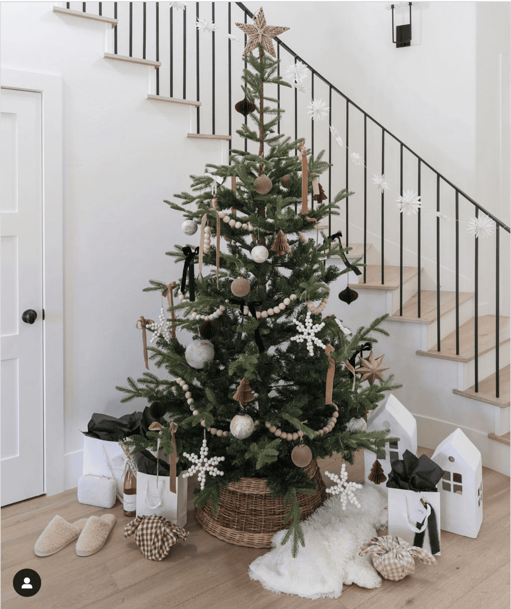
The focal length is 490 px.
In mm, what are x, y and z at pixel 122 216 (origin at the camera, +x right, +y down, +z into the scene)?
(-685, -454, 2527)

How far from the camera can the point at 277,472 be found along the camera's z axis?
192 cm

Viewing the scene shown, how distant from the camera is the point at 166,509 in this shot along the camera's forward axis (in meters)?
2.04

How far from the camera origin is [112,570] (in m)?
1.83

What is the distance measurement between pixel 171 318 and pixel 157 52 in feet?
5.41

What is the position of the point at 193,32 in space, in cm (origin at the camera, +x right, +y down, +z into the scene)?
(-48, -210, 379)

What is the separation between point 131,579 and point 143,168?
1.88 m

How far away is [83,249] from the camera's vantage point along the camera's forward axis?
243 centimetres

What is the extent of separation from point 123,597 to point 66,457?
93cm

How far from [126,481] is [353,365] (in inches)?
44.3

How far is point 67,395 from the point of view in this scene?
2432 millimetres

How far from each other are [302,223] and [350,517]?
1.24 m

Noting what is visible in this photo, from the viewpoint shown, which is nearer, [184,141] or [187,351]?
[187,351]

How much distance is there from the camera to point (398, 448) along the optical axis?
7.50 ft

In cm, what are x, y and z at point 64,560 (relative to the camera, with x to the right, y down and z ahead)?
(-74, 99, 189)

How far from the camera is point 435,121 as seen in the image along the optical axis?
151 inches

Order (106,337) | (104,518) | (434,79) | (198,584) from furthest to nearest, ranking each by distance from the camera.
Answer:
(434,79)
(106,337)
(104,518)
(198,584)

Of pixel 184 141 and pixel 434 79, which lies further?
pixel 434 79

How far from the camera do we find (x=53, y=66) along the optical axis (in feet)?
7.37

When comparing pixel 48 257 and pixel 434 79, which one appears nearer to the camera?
pixel 48 257

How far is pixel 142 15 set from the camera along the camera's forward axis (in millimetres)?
3555

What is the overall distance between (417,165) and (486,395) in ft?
6.74

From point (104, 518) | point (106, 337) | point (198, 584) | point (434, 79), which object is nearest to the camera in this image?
point (198, 584)
